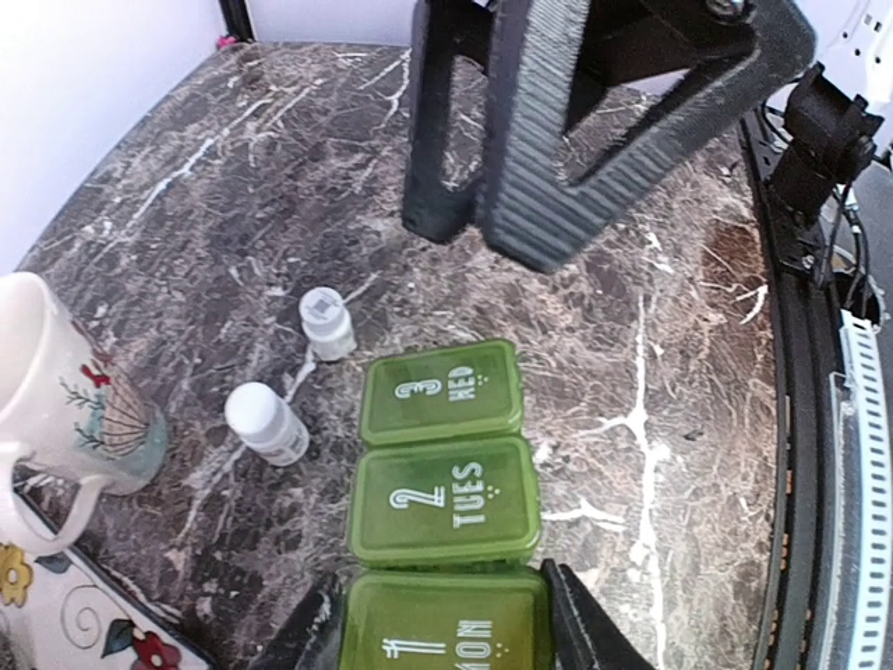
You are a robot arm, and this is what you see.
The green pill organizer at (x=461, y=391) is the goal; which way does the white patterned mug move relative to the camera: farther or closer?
closer
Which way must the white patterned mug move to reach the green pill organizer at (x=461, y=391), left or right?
right
